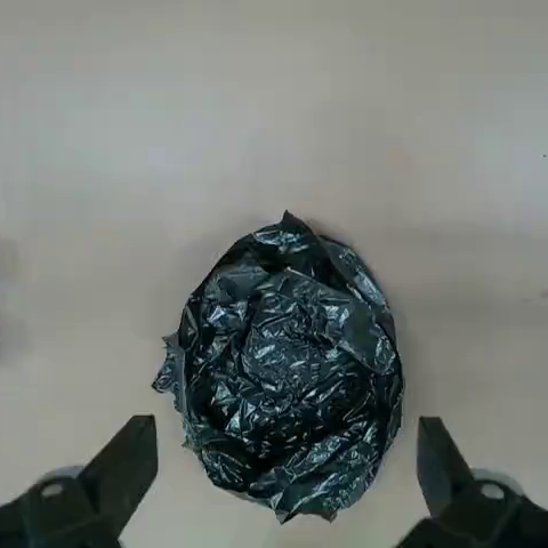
width of the black bag ... 31 centimeters
the black bag depth (from camera) ... 62 centimeters
